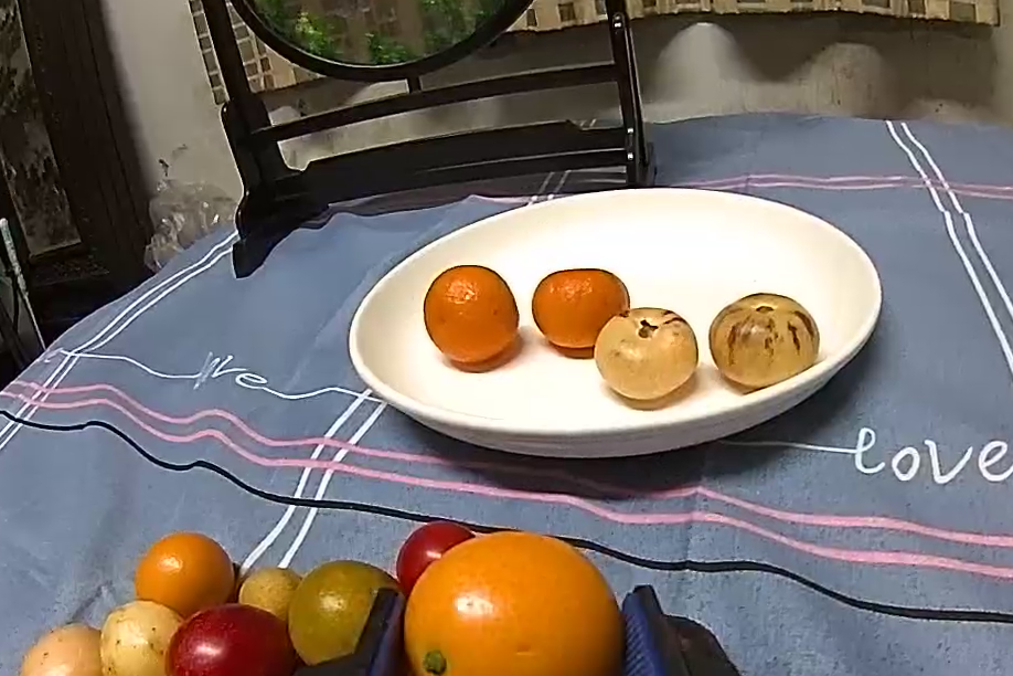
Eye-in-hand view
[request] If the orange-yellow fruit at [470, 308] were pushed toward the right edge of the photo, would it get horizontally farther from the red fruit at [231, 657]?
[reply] Yes.
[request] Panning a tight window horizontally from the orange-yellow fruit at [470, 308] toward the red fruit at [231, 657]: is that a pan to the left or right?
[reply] Left.
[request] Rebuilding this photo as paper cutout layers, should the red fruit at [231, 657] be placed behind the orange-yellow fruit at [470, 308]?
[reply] No.
